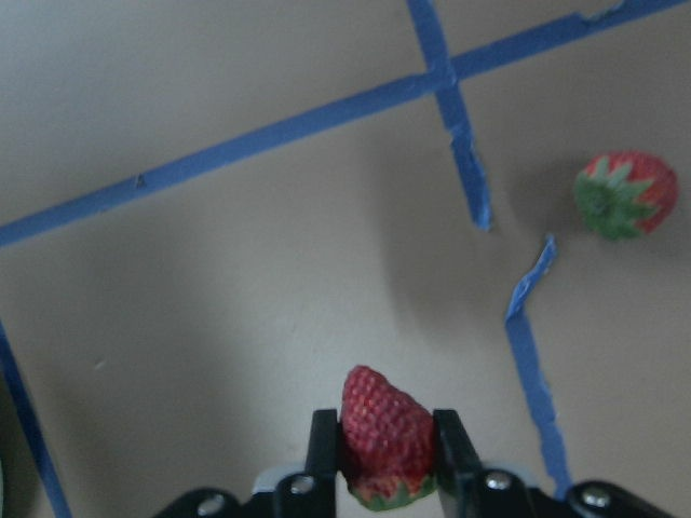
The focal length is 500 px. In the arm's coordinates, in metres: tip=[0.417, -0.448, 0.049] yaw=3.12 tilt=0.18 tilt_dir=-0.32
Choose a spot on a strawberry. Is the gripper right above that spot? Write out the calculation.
Strawberry: pixel (385, 433)
Going straight down, the gripper lands at: (385, 441)
Error right in the image ≈ 0.003 m
Error up in the image ≈ 0.011 m
Image right, in the arm's axes = (cos(yaw), sin(yaw)) = (cos(3.12), sin(3.12)) = (-1.000, 0.022)
Image up, in the arm's axes = (-sin(yaw), cos(yaw)) = (-0.022, -1.000)
Move = error right × image right + error up × image up = 0.003 × (-1.000, 0.022) + 0.011 × (-0.022, -1.000) = (-0.003, -0.011) m
Target = tip + move = (0.417, -0.448) + (-0.003, -0.011) = (0.414, -0.459) m
Distance to move = √((-0.003)² + (-0.011)²) = 0.011 m
Lined up (within 0.02 m)? 0.011 < 0.02, so yes
